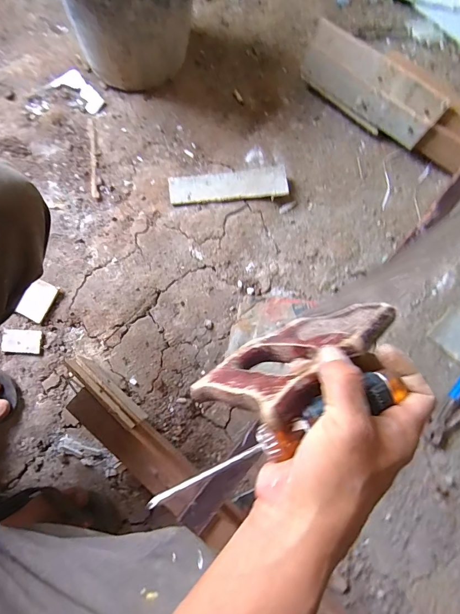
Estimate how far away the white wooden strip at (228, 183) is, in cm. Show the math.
Endpoints: (169, 193), (287, 180)
True span ≈ 25.1 cm
Span in the image = √((287 - 169)² + (193 - 180)²) = 119 px
Focal length ≈ 360 px
Distance = focal length × true span / span in the image = 360 × 25.1 / 119 = 75.9 cm
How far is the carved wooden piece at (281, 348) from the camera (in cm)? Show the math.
Endpoints: (190, 393), (395, 309)
True span ≈ 18.1 cm
Span in the image = √((395 - 190)² + (393 - 309)²) = 222 px
Distance = focal length × true span / span in the image = 360 × 18.1 / 222 = 29.4 cm
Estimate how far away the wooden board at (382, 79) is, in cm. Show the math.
Endpoints: (308, 44), (429, 129)
True span ≈ 30.8 cm
Span in the image = √((429 - 308)² + (129 - 44)²) = 148 px
Distance = focal length × true span / span in the image = 360 × 30.8 / 148 = 74.9 cm
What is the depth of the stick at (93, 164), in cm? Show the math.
Endpoints: (90, 118), (96, 201)
True span ≈ 18.3 cm
Span in the image = √((96 - 90)² + (201 - 118)²) = 83 px
Distance = focal length × true span / span in the image = 360 × 18.3 / 83 = 79.4 cm
